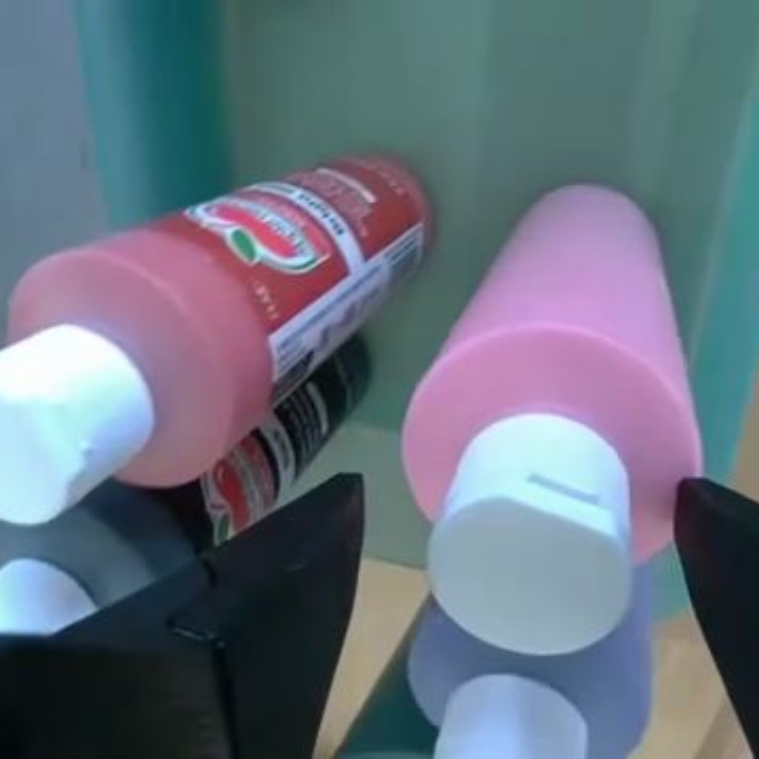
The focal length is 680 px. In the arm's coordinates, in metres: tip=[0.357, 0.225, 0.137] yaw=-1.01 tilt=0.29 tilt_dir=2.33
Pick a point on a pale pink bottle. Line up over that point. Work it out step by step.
Pale pink bottle: pixel (555, 422)
Going straight down, the gripper lands at: (518, 504)
Offset right in the picture ≈ 0.005 m
Offset up in the picture ≈ 0.015 m
Picture right, in the arm's axes = (cos(yaw), sin(yaw)) = (cos(-1.01), sin(-1.01)) = (0.532, -0.847)
Picture up, in the arm's axes = (-sin(yaw), cos(yaw)) = (0.847, 0.532)
Move = offset right × picture right + offset up × picture up = 0.005 × (0.532, -0.847) + 0.015 × (0.847, 0.532) = (0.015, 0.004) m
New position = tip + move = (0.357, 0.225) + (0.015, 0.004) = (0.372, 0.229) m
Distance to move = √(0.015² + 0.004²) = 0.016 m
Lined up before moving (within 0.02 m)? 0.016 < 0.02, so yes
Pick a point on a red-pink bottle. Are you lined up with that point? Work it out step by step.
Red-pink bottle: pixel (207, 275)
Going straight down, the gripper lands at: (518, 504)
Offset right in the picture ≈ -0.064 m
Offset up in the picture ≈ 0.030 m
Picture right, in the arm's axes = (cos(yaw), sin(yaw)) = (cos(-1.01), sin(-1.01)) = (0.532, -0.847)
Picture up, in the arm's axes = (-sin(yaw), cos(yaw)) = (0.847, 0.532)
Move = offset right × picture right + offset up × picture up = -0.064 × (0.532, -0.847) + 0.030 × (0.847, 0.532) = (-0.009, 0.070) m
New position = tip + move = (0.357, 0.225) + (-0.009, 0.070) = (0.348, 0.295) m
Distance to move = √((-0.009)² + 0.070²) = 0.071 m
Lined up (within 0.02 m)? 0.071 ≥ 0.02, so no
